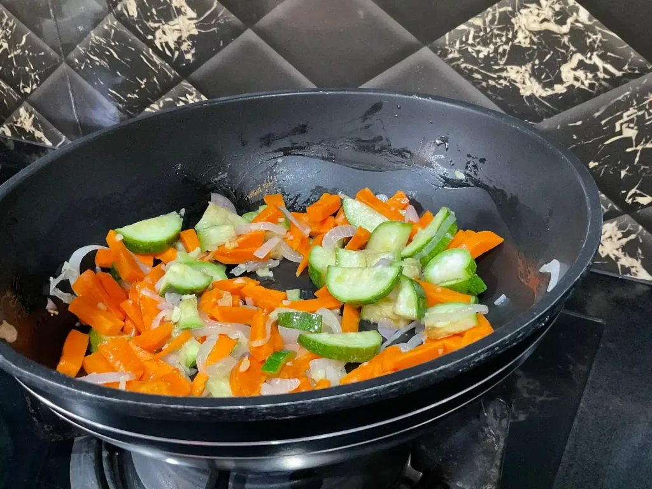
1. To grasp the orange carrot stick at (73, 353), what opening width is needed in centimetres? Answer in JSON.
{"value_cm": 1.0}
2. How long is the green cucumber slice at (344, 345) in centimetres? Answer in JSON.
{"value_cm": 3.5}
